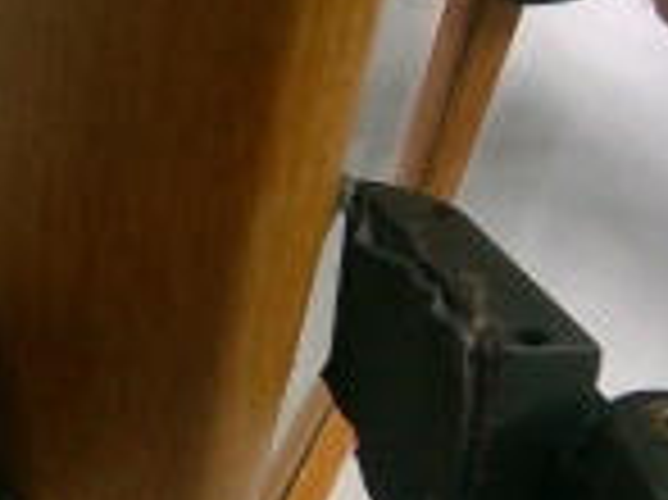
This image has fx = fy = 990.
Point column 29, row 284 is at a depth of 6.7cm.
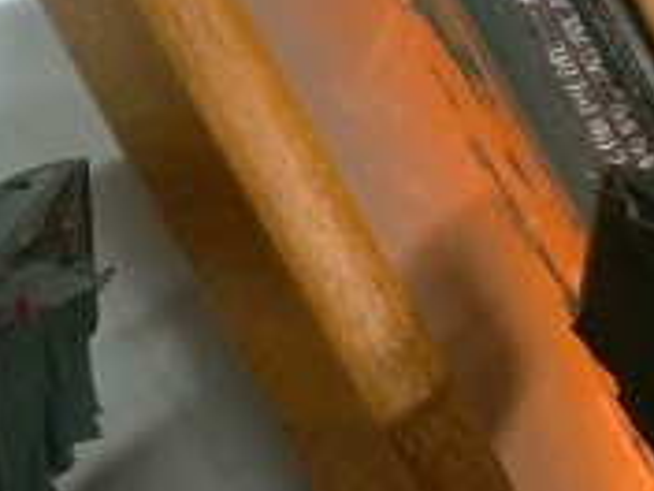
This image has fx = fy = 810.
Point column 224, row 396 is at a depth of 13.1cm.
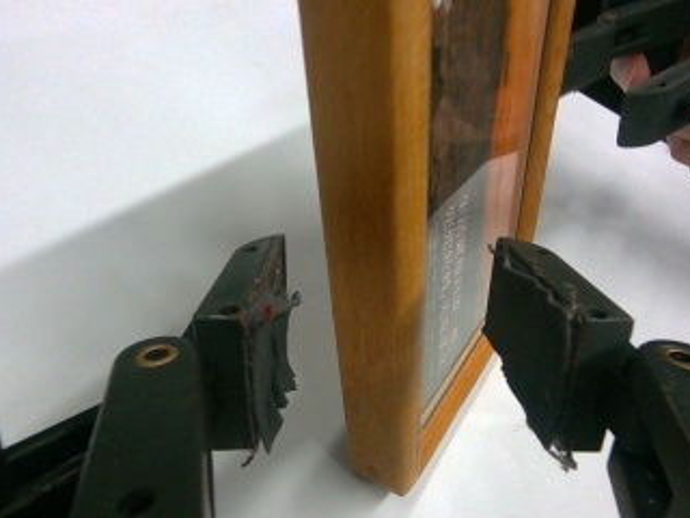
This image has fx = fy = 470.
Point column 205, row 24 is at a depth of 31.8cm.
